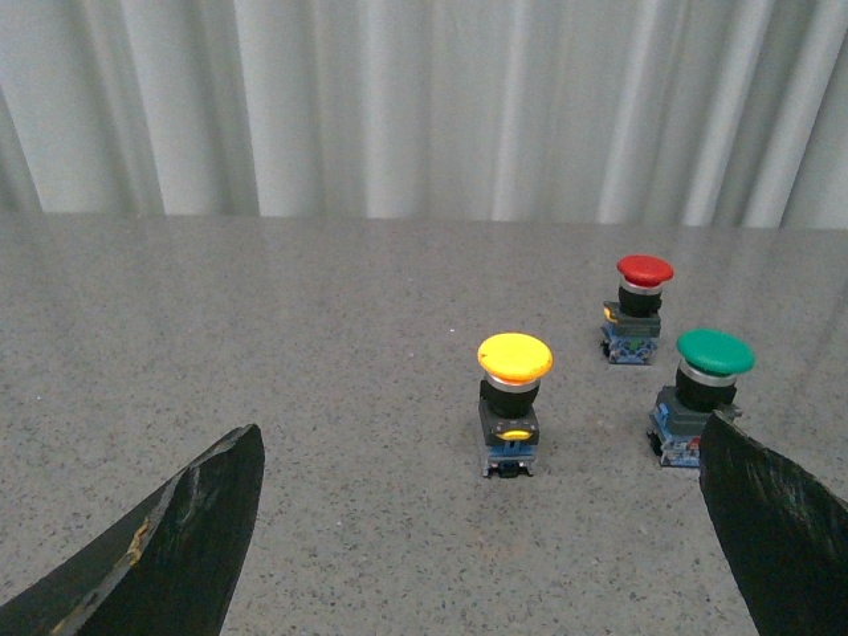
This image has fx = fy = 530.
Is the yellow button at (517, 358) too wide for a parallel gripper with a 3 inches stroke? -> nope
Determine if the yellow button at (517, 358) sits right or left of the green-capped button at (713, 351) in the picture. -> left
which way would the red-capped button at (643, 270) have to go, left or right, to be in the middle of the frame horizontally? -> left
